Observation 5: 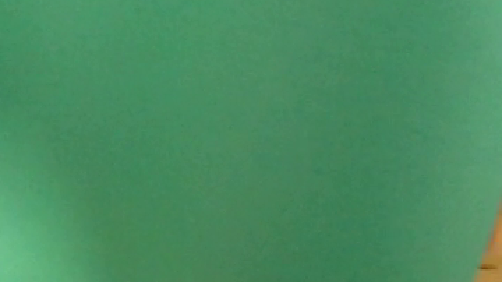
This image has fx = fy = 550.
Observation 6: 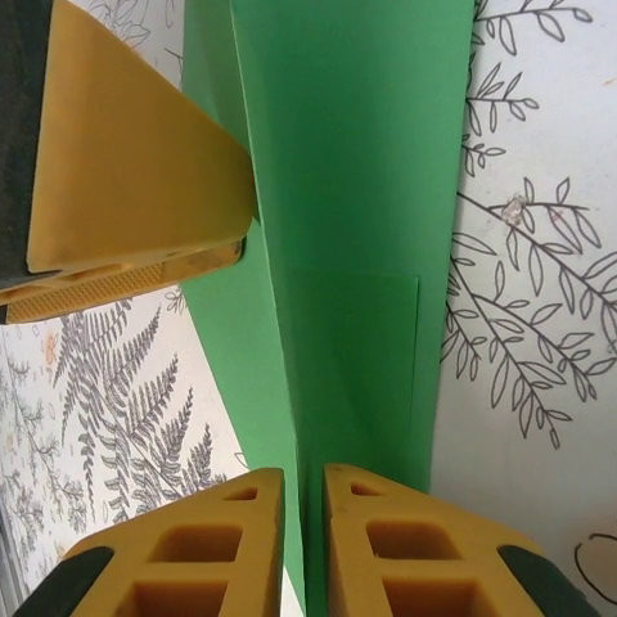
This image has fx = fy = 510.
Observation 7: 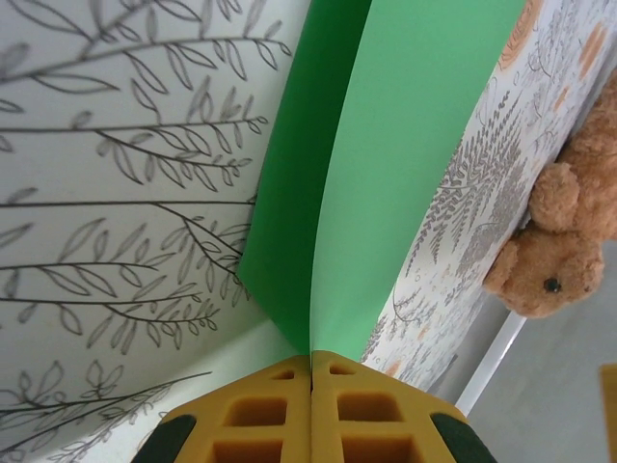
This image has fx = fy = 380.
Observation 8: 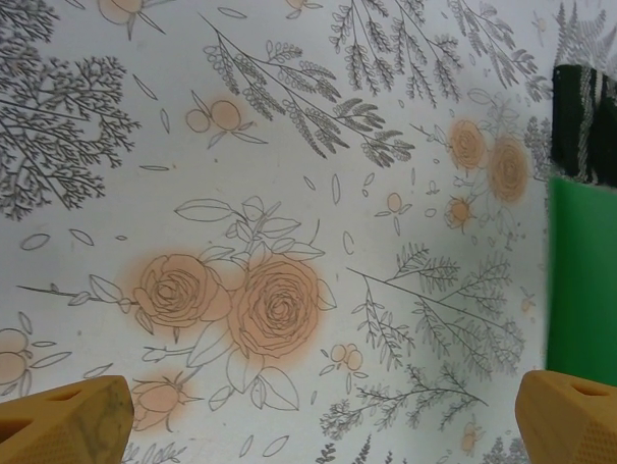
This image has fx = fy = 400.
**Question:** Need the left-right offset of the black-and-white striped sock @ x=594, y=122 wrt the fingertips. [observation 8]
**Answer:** Right: 7.8 inches.

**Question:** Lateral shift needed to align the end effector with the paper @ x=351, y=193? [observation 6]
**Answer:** Right: 0.4 inches.

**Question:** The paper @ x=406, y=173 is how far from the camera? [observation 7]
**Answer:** About 4.8 inches.

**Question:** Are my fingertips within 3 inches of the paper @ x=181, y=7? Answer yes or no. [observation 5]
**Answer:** Yes.

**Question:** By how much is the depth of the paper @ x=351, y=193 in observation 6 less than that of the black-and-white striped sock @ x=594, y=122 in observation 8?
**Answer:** 7.4 inches.

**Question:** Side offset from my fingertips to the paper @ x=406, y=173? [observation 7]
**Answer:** Right: 1.2 inches.

